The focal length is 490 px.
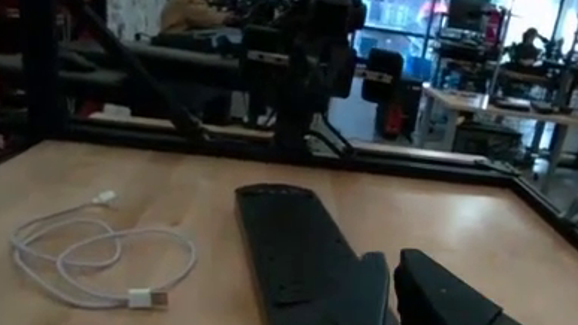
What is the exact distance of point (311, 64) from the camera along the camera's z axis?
0.535 m

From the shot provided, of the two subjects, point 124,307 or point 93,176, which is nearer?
point 124,307

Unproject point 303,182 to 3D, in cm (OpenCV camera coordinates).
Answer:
(2.4, 3.0, 70.9)

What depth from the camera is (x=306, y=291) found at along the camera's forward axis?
0.386m

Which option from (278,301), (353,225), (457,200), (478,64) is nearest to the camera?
(278,301)

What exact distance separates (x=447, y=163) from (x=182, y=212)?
50.6 centimetres

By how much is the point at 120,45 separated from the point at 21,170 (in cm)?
25.1

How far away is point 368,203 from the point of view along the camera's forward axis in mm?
655

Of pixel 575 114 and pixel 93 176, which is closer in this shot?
pixel 93 176

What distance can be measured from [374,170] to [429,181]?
93mm

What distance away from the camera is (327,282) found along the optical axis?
1.316 ft

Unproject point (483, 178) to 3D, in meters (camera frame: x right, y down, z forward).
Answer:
(0.331, 0.027, 0.794)

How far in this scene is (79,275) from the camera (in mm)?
419

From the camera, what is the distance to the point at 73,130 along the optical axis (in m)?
0.789

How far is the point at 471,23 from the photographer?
454.8 cm

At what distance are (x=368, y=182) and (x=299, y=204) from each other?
0.210 meters

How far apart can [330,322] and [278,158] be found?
28.47 inches

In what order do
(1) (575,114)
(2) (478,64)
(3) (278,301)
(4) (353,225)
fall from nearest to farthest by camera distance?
(3) (278,301) < (4) (353,225) < (1) (575,114) < (2) (478,64)

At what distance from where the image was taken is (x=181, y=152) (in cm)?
77.8

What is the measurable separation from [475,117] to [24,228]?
3361 millimetres

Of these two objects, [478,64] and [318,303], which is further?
[478,64]

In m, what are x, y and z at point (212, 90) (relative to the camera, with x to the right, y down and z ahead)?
(-0.195, -0.188, 1.312)

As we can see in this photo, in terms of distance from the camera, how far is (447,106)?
3.216 m
